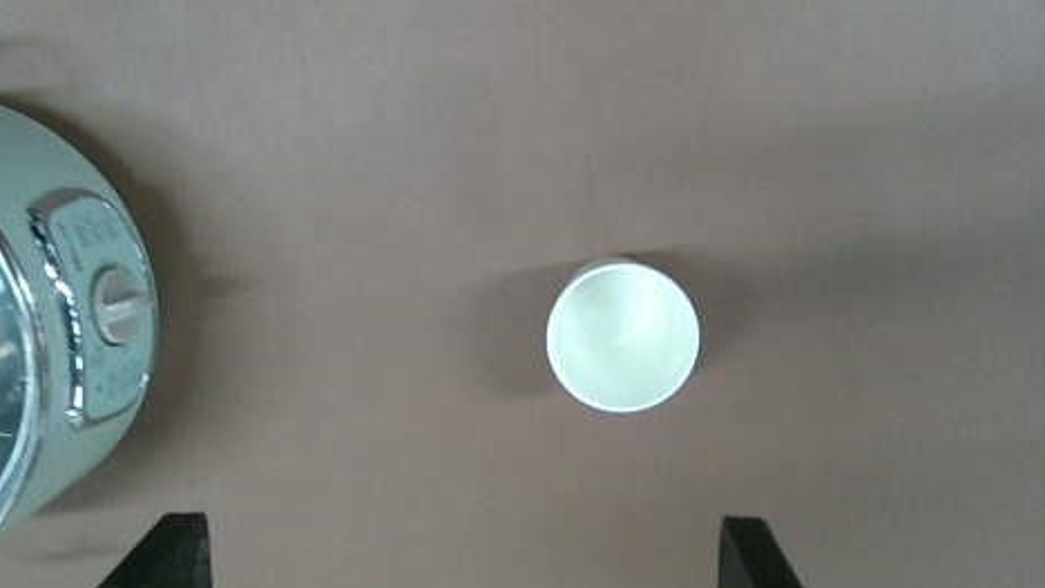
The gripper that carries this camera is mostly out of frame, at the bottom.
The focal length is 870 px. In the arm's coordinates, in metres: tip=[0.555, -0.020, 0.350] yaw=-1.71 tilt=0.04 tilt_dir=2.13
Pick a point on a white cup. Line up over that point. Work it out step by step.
White cup: at (624, 327)
Where the gripper would land: (519, 272)
Offset right in the picture ≈ 0.062 m
Offset up in the picture ≈ -0.034 m
Picture right, in the arm's axes = (cos(yaw), sin(yaw)) = (cos(-1.71), sin(-1.71)) = (-0.139, -0.990)
Picture up, in the arm's axes = (-sin(yaw), cos(yaw)) = (0.990, -0.139)
Move = offset right * picture right + offset up * picture up = 0.062 * (-0.139, -0.990) + (-0.034) * (0.990, -0.139) = (-0.042, -0.057) m
New position = tip + move = (0.555, -0.020) + (-0.042, -0.057) = (0.513, -0.077) m
Length of the move = sqrt((-0.042)^2 + (-0.057)^2) = 0.071 m
Lined up to begin with (within 0.02 m)? 0.071 >= 0.02, so no
